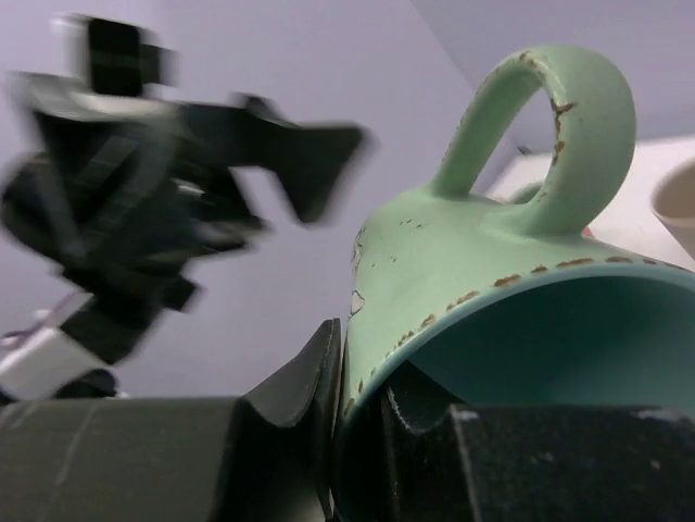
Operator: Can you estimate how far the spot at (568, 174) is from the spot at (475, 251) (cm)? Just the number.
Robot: 2.5
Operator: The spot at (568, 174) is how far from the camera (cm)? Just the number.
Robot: 8.4
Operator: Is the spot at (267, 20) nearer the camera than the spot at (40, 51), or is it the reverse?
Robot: spot at (40, 51)
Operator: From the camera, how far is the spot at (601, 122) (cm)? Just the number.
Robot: 8.1
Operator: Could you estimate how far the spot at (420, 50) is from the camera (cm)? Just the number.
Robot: 84.4
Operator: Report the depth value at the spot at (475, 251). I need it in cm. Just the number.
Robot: 9.7
